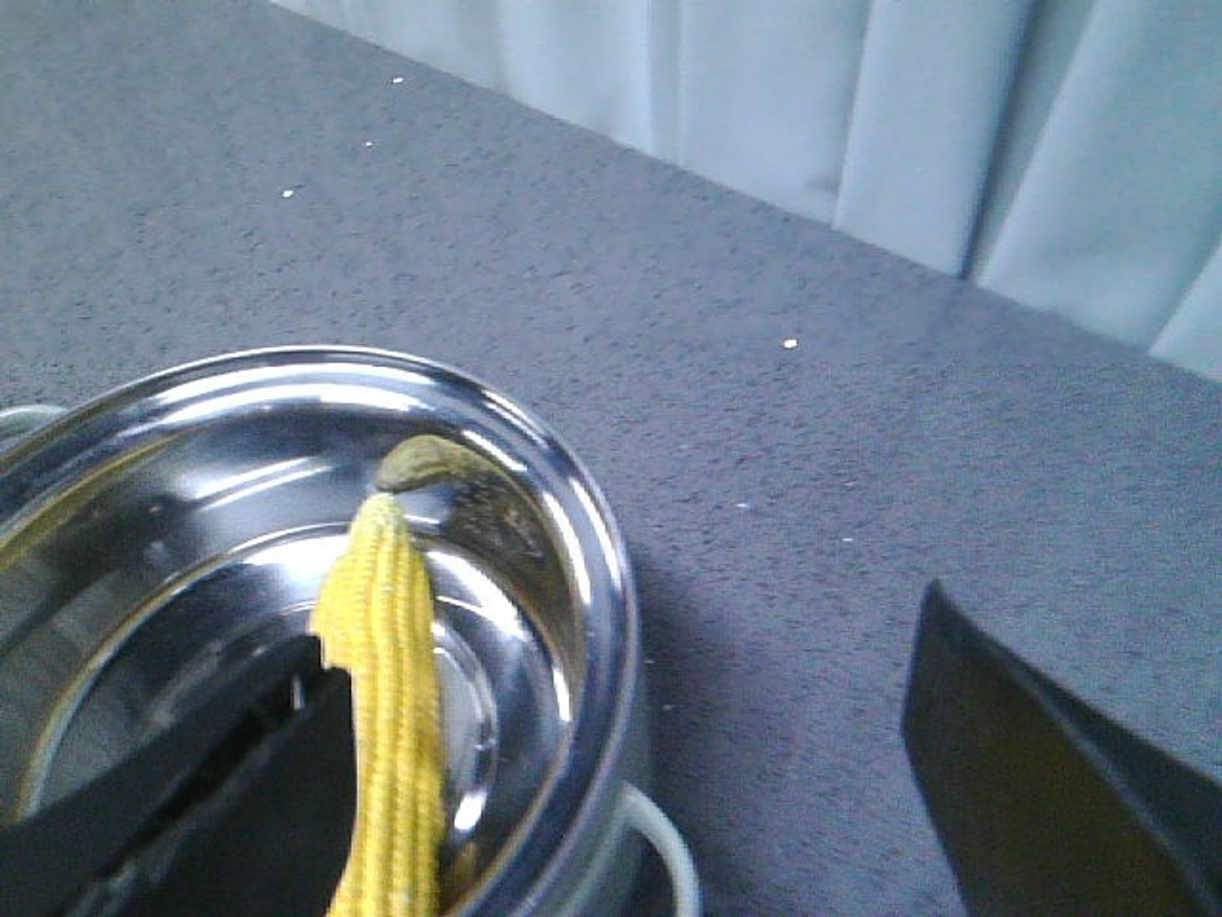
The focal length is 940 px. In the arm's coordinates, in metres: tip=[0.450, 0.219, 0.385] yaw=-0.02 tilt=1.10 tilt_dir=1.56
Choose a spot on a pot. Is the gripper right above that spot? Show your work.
Pot: pixel (176, 514)
Where the gripper would land: below the image
Gap right in the image ≈ -0.169 m
Gap up in the image ≈ 0.161 m
Image right, in the arm's axes = (cos(yaw), sin(yaw)) = (cos(-0.02), sin(-0.02)) = (1.000, -0.020)
Image up, in the arm's axes = (-sin(yaw), cos(yaw)) = (0.020, 1.000)
Move = gap right * image right + gap up * image up = -0.169 * (1.000, -0.020) + 0.161 * (0.020, 1.000) = (-0.166, 0.164) m
Target = tip + move = (0.450, 0.219) + (-0.166, 0.164) = (0.284, 0.383) m
Length of the move = sqrt((-0.166)^2 + 0.164^2) = 0.233 m
Lined up (within 0.02 m)? 0.233 >= 0.02, so no
